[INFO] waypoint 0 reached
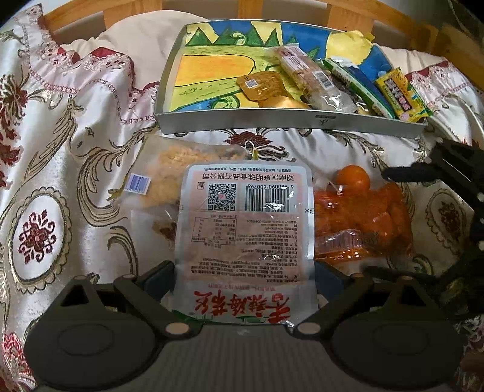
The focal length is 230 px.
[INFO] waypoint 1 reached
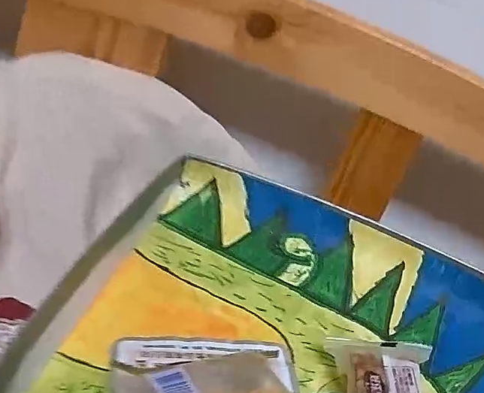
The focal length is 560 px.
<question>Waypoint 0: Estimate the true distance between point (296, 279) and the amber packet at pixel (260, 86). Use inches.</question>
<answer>9.2 inches</answer>
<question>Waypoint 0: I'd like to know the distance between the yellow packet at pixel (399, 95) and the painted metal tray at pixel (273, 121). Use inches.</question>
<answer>8.3 inches</answer>
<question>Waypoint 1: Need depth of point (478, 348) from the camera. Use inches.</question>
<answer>12.9 inches</answer>
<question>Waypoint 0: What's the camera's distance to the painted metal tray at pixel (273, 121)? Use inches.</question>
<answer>8.8 inches</answer>
